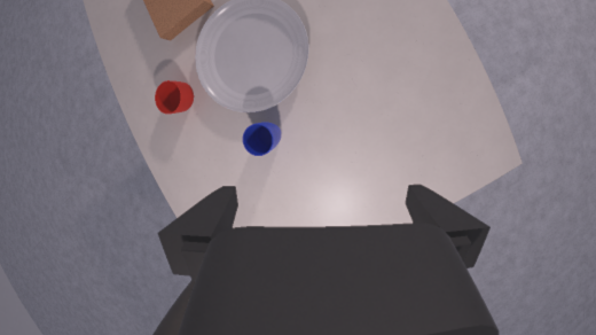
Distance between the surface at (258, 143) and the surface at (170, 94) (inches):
9.2
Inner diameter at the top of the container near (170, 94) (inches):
2.5
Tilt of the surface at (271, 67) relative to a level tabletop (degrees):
0
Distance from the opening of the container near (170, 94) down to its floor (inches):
1.9
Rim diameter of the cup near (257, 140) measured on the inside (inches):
2.0
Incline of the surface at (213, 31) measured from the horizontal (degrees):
29
